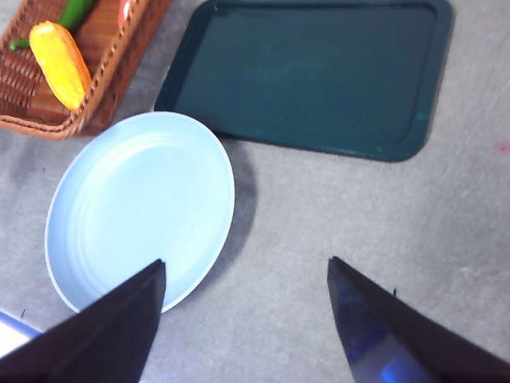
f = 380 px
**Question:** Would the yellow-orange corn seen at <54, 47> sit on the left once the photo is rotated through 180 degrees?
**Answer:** no

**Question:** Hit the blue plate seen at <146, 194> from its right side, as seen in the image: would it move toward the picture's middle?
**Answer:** no

